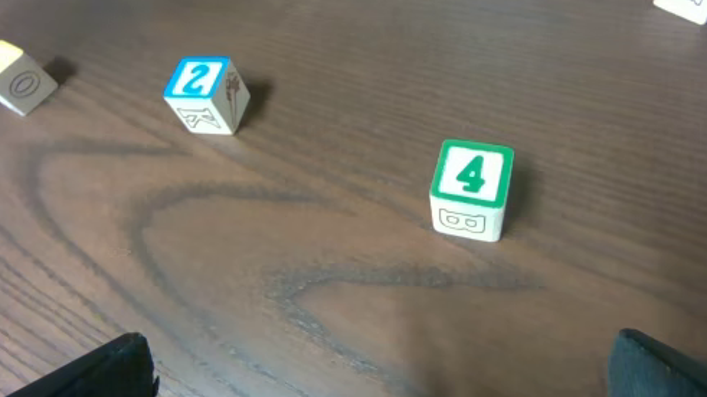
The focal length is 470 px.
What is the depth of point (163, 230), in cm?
23.6
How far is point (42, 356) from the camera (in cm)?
21.2
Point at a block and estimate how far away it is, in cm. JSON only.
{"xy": [471, 180], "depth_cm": 18.7}
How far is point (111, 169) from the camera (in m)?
0.26
